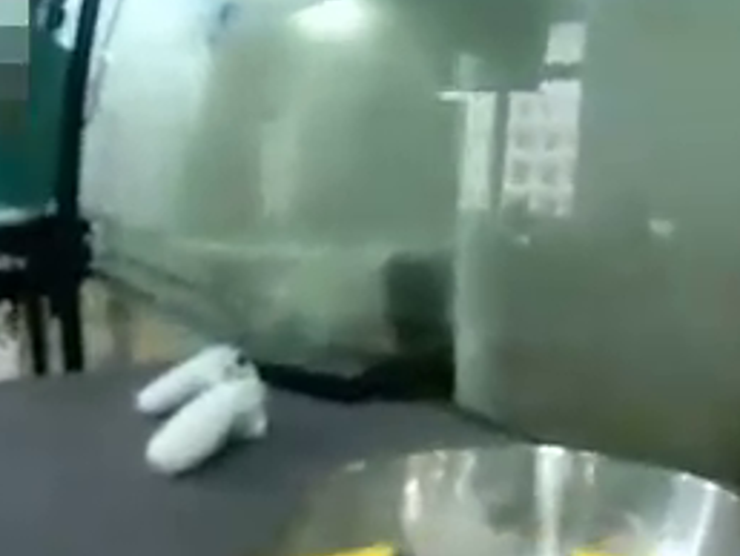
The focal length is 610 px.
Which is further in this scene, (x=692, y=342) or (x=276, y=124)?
(x=276, y=124)

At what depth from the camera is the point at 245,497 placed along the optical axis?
15.71 inches

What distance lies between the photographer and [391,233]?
0.703 meters

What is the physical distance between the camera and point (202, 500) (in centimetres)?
38.9

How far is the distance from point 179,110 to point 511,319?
0.852 meters

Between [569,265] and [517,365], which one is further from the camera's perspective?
[517,365]

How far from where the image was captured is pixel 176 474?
16.70 inches

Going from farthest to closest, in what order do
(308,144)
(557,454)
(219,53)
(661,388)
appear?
1. (219,53)
2. (308,144)
3. (661,388)
4. (557,454)

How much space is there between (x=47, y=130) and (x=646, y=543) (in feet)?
2.826

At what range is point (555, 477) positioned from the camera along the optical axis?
253 millimetres

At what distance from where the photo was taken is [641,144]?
1.521ft

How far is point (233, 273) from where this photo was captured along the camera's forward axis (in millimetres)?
993

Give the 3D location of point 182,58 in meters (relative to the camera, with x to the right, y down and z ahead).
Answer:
(-0.396, -0.438, 1.136)

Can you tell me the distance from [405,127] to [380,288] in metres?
0.193

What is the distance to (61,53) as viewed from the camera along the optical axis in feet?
2.480

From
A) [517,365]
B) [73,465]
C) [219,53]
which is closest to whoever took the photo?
[73,465]

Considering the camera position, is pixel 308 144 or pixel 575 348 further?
pixel 308 144

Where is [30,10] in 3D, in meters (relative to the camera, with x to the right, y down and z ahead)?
(-0.445, -0.328, 0.622)

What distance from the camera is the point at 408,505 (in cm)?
24.2

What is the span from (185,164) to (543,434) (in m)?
0.859

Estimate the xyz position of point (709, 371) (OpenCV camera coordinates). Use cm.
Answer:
(27.2, 7.7, 43.0)

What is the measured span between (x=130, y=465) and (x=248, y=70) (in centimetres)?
68.7

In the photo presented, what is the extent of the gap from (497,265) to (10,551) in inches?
19.65
